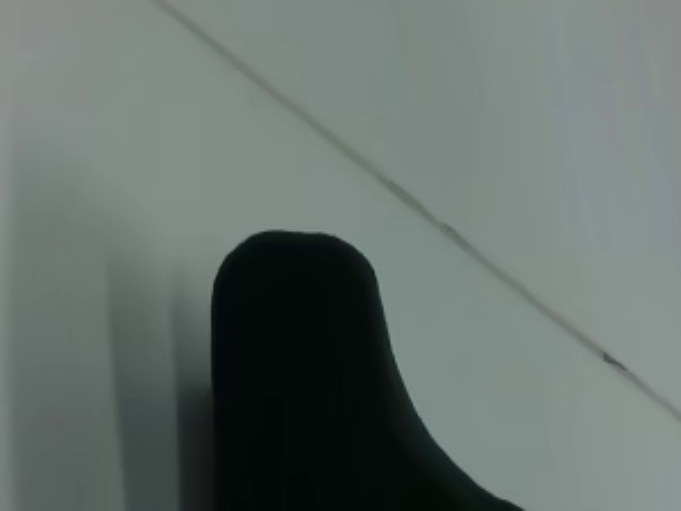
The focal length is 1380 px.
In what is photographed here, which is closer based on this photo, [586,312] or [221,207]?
[221,207]

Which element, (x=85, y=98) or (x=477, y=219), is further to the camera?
(x=477, y=219)

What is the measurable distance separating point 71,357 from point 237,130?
11.1cm

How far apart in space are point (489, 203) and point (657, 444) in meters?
0.113

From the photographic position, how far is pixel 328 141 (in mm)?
380

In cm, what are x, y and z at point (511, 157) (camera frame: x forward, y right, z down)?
(51.1, 6.1, -3.5)

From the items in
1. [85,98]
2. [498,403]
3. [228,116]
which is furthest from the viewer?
[498,403]

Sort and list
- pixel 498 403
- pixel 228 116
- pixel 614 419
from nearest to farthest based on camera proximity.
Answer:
pixel 228 116 → pixel 498 403 → pixel 614 419

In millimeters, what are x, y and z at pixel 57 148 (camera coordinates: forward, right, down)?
(267, -55, -21)

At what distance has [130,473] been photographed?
23.8 cm

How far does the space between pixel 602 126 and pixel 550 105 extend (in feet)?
0.216

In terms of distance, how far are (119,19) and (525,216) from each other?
0.218 metres

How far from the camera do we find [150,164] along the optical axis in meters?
0.294

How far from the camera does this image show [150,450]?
246mm

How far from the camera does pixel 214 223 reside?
30.5 centimetres

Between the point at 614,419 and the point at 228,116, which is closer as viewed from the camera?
the point at 228,116

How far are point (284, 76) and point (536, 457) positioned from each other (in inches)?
5.15

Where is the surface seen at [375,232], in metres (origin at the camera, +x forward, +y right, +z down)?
(0.379, 0.009, -0.006)

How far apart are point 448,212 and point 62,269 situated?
0.203 meters

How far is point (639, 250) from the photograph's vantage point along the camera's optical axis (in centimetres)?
60.1

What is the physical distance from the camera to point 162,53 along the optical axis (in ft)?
1.056

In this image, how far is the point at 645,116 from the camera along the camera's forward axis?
723 mm

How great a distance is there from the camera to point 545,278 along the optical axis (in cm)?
48.3
